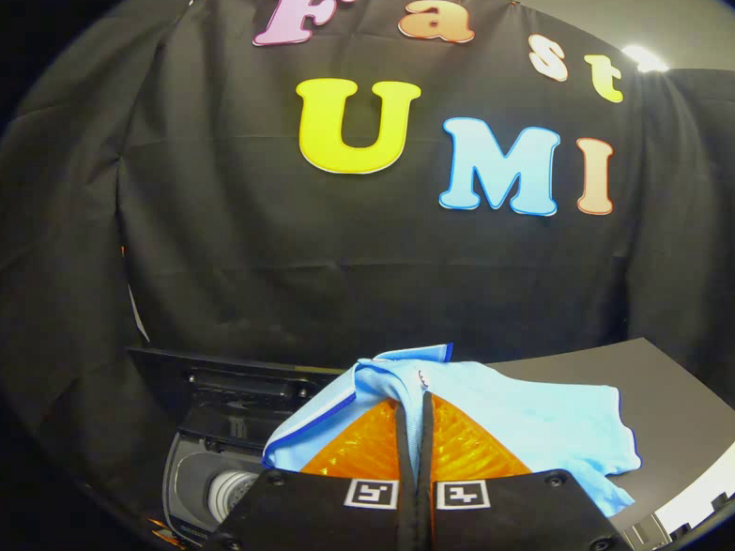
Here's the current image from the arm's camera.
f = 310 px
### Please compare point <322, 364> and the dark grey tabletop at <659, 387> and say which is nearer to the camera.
The dark grey tabletop at <659, 387>.

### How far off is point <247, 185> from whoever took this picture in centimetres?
Approx. 70.6cm.

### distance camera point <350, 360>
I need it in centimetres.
Approx. 91.7cm.

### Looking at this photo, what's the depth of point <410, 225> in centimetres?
Approx. 81.1cm.

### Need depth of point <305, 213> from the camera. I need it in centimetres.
Approx. 77.2cm.

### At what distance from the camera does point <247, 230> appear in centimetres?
Approx. 74.3cm.

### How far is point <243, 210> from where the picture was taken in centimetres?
Approx. 72.3cm.

